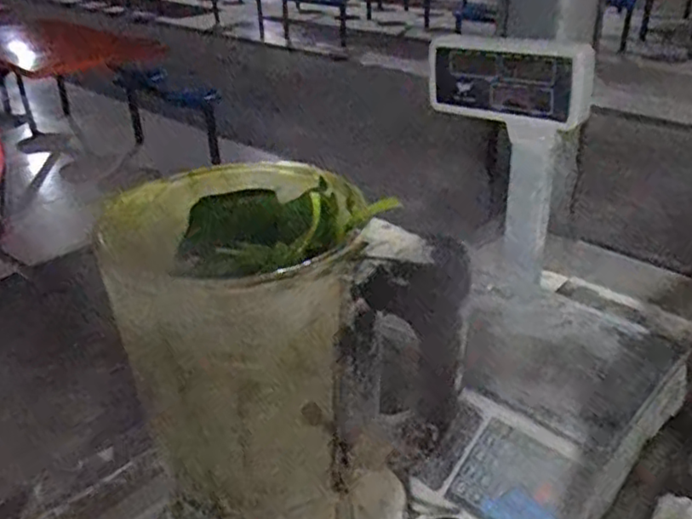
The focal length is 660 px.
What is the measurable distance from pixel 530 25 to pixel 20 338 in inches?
33.52

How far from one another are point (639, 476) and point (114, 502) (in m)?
0.601

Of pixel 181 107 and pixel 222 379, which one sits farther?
pixel 181 107

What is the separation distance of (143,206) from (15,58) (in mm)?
2331

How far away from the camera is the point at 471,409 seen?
0.704 meters

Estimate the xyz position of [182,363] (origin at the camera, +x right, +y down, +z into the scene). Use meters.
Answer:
(-0.081, 0.052, 0.328)

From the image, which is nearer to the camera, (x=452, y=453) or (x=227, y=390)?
(x=227, y=390)

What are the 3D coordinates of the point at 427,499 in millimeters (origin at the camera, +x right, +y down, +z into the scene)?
(84, 247, 681)

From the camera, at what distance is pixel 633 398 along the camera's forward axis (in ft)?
2.165

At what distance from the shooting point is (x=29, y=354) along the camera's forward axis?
1.988 ft

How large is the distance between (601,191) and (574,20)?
169.0 centimetres

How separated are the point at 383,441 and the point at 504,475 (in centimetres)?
31.7

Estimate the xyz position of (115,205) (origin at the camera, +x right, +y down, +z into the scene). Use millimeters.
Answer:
(-136, -32, 390)

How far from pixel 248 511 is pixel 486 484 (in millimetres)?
349

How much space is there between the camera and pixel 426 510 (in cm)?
67.7

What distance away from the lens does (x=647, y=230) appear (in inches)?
102.43

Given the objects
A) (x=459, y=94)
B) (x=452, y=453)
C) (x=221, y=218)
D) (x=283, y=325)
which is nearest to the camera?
(x=283, y=325)

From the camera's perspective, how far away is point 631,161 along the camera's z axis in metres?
2.462

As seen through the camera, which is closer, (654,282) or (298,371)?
(298,371)

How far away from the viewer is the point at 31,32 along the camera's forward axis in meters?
2.206

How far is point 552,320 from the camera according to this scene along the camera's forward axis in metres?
0.795

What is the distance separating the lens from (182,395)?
0.344 metres

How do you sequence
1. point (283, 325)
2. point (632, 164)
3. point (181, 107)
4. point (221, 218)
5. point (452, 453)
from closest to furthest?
point (283, 325)
point (221, 218)
point (452, 453)
point (632, 164)
point (181, 107)
